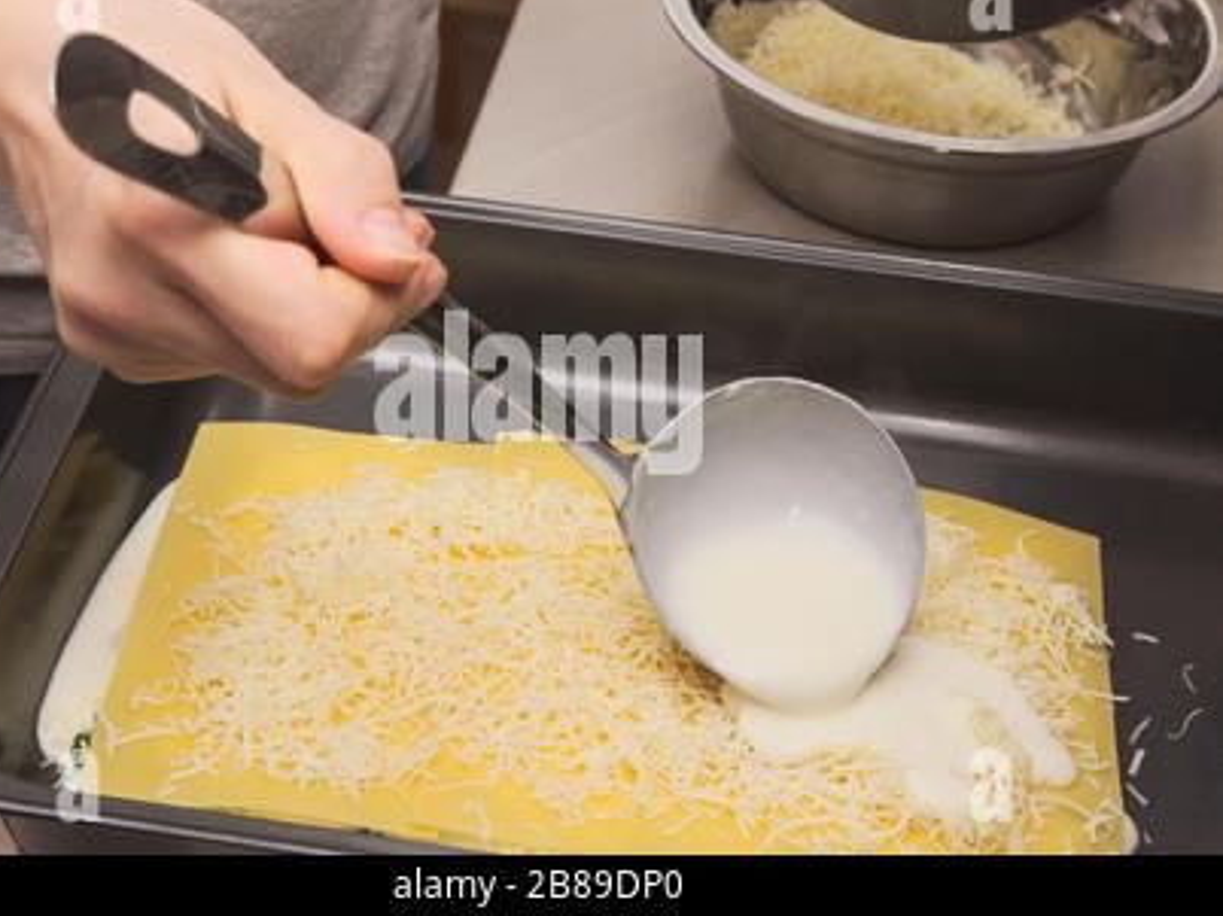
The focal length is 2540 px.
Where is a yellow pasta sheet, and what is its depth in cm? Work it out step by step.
Location: (460, 780)
Edges: (132, 634), (1108, 744)
Apparent size = sqrt((1108 - 132)**2 + (744 - 634)**2) = 982 px
Actual size ~ 32.8 cm
Distance from the camera = focal length * actual size / apparent size = 2540 * 32.8 / 982 = 84.8 cm
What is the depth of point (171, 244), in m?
0.71
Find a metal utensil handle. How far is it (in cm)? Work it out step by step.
Location: (244, 193)
Edges: (62, 59), (628, 467)
Apparent size = sqrt((628 - 62)**2 + (467 - 59)**2) = 698 px
Actual size ~ 18.5 cm
Distance from the camera = focal length * actual size / apparent size = 2540 * 18.5 / 698 = 67.3 cm
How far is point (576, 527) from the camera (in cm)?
91.7
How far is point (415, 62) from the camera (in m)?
1.04
